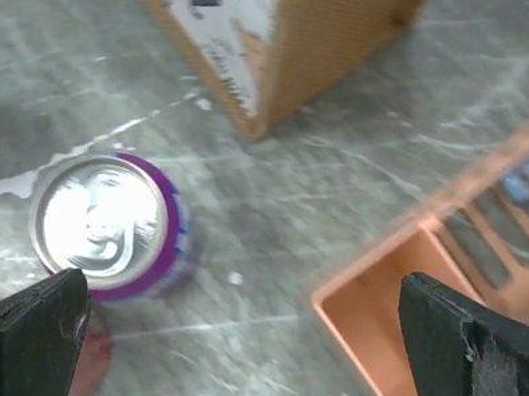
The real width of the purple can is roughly 2.5 inches.
